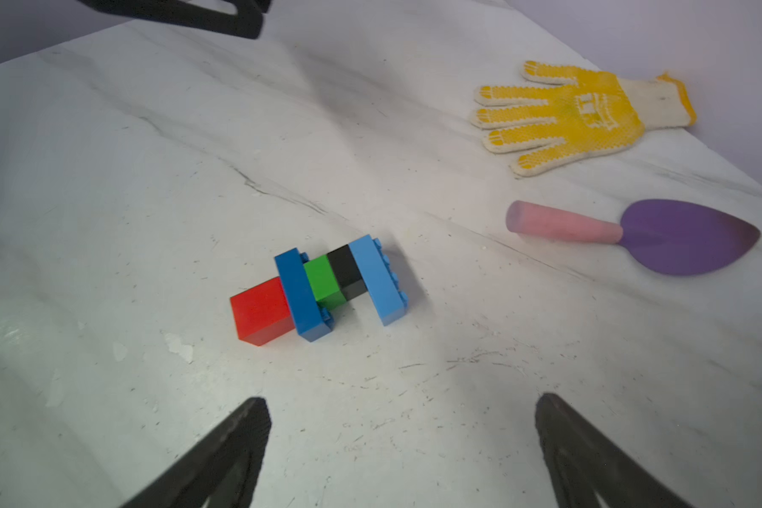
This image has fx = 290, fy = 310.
**Question:** fingers -> the yellow glove located at 588,117: lateral, vertical, depth?
**Answer:** Right 21.0 cm / up 6.7 cm / forward 28.8 cm.

**Question:** hmm, the purple trowel located at 682,238... left of my hand or right?
**Answer:** Right.

**Question:** Looking down the gripper's axis, how far ahead of the tips is the purple trowel located at 682,238?
**Answer:** 16.9 cm.

